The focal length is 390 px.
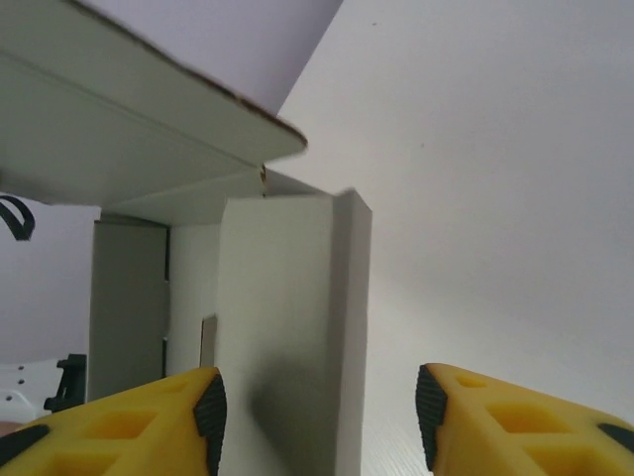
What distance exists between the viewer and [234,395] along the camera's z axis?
10.9 centimetres

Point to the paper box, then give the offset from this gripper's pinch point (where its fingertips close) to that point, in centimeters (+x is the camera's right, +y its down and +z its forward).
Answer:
[292,328], offset (-0.7, -1.3, 0.2)

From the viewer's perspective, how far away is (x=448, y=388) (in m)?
0.077

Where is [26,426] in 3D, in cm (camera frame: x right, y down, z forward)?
(-5.0, 3.2, 6.5)

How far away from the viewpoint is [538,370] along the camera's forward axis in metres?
0.216

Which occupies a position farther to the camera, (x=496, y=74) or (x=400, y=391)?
(x=496, y=74)

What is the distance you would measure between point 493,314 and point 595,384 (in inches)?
2.57

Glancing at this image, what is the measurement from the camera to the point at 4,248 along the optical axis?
2.114 ft

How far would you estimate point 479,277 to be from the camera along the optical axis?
265 mm

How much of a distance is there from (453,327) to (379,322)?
6.7 cm

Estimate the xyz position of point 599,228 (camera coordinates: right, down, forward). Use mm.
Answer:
(162, -5, 221)

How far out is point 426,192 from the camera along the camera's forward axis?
0.334 meters

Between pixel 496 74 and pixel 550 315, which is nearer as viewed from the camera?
pixel 550 315

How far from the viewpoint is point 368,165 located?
0.415 metres

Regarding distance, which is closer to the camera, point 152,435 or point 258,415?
point 152,435

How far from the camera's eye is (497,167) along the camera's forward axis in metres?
0.289

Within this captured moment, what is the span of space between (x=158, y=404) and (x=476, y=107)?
33.5cm

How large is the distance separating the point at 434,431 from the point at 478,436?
2.4cm
